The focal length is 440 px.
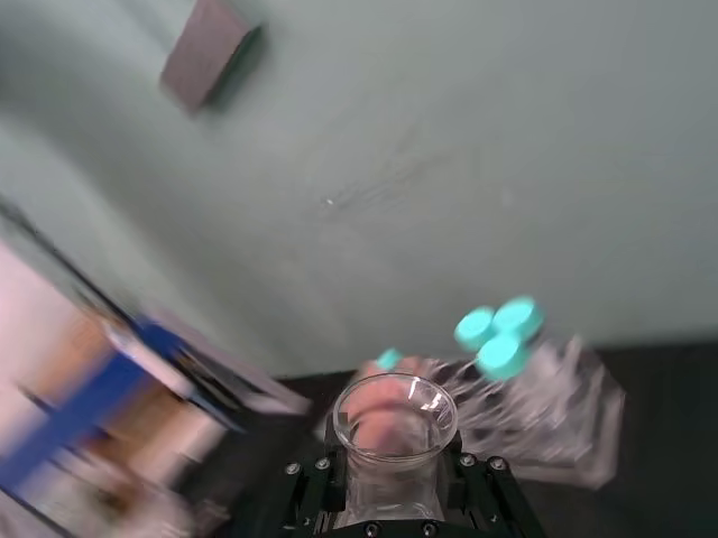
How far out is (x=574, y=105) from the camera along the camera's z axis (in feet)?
1.872

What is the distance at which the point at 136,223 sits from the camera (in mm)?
1282

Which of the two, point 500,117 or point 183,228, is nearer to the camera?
point 500,117

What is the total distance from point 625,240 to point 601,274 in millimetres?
87

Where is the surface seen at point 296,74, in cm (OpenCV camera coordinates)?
(-9.7, -30.8, 69.3)

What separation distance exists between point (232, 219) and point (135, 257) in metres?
0.600

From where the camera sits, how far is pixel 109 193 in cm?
120.4

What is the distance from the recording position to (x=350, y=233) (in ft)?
3.108

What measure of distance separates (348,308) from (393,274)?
24.0 cm

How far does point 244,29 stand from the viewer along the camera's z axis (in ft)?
2.200

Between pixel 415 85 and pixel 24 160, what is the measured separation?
1208 millimetres

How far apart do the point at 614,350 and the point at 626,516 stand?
0.120m

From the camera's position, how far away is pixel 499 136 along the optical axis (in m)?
0.643

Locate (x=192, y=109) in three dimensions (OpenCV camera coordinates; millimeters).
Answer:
(-318, -308, 843)

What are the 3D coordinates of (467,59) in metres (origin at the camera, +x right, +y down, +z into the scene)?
(0.144, -0.277, 0.578)

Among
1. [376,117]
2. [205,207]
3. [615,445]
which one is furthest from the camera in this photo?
[205,207]

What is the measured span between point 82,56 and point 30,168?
0.605m

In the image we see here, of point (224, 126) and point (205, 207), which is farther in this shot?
point (205, 207)

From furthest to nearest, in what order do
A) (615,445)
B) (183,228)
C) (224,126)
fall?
(183,228)
(224,126)
(615,445)

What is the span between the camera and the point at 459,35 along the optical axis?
559 mm

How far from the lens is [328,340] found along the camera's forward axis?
4.612ft

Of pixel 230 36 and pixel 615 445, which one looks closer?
pixel 615 445

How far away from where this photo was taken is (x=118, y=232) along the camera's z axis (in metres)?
1.375
